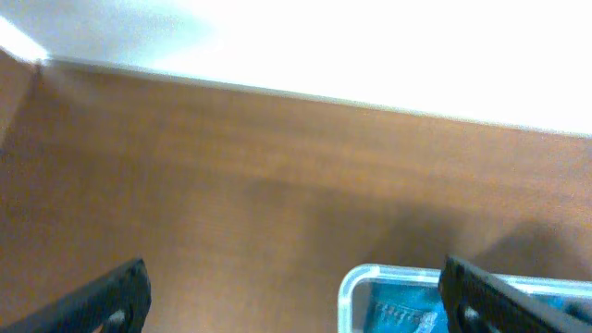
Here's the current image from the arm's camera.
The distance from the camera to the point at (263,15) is 13.8 in.
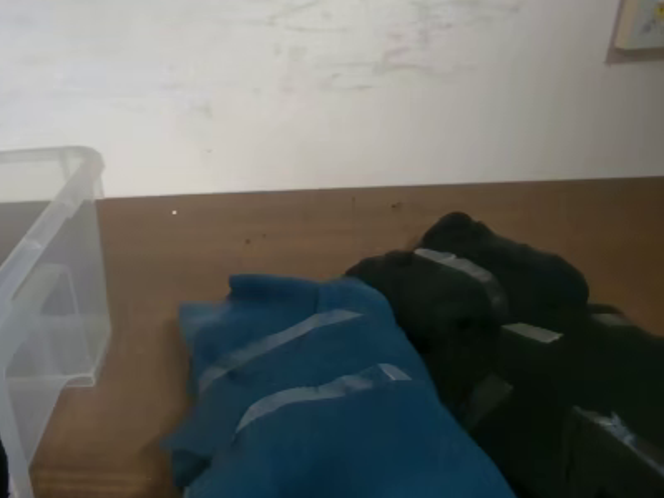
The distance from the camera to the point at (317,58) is 22.0 in.
